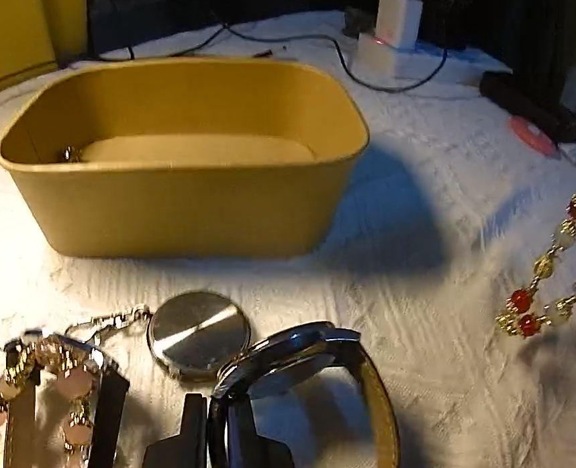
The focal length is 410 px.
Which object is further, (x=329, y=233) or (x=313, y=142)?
(x=313, y=142)

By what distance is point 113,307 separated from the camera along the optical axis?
15.9 cm

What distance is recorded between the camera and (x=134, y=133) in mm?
244

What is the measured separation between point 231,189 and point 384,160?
0.483ft

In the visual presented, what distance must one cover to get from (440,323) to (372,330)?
0.034m

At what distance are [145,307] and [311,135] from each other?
141mm

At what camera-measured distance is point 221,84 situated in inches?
9.19

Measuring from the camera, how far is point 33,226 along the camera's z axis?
7.48 inches

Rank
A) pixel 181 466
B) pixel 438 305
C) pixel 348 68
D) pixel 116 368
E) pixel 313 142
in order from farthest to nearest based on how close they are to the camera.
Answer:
1. pixel 348 68
2. pixel 313 142
3. pixel 438 305
4. pixel 116 368
5. pixel 181 466

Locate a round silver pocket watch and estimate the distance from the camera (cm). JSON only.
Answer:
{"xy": [199, 342], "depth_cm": 14.6}

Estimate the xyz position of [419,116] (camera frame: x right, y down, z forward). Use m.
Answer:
(0.114, -0.101, 0.330)

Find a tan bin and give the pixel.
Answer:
(182, 160)

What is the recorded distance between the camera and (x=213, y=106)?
0.241 metres

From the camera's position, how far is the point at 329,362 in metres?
0.128

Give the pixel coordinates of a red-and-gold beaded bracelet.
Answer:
[544, 270]

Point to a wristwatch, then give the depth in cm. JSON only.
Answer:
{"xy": [306, 367], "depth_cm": 12.3}

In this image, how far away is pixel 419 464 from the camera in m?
0.125

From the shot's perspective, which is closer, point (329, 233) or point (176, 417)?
point (176, 417)

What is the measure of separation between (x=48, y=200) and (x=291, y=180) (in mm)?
98

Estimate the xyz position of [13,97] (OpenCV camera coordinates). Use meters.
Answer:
(-0.252, -0.143, 0.317)

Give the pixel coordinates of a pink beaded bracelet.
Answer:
(32,429)

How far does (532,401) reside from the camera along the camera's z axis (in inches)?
5.83
